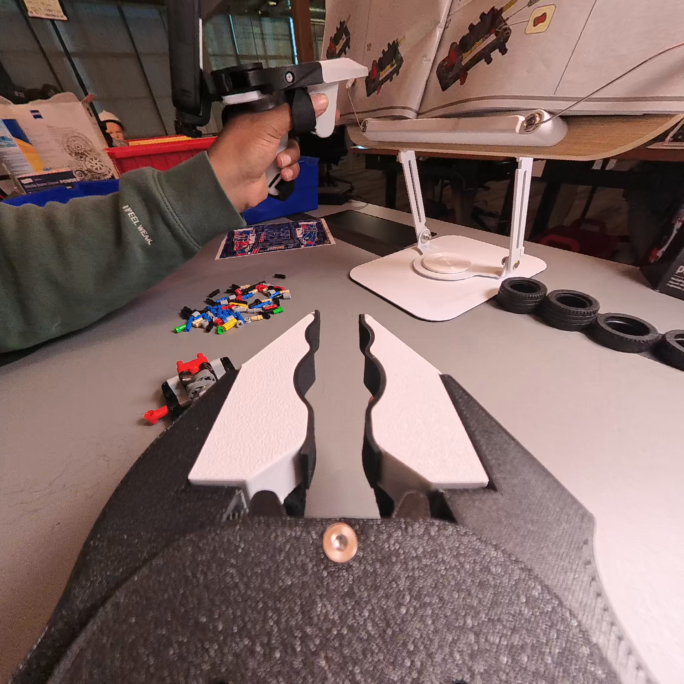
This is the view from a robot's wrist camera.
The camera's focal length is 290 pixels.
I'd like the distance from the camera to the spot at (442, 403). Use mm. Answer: Around 83 mm.
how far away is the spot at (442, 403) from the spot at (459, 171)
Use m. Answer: Around 1.891 m.
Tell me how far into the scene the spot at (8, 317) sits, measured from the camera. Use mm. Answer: Around 265 mm.
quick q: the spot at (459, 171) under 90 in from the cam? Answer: Yes.
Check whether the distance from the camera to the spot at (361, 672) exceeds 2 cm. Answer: Yes.
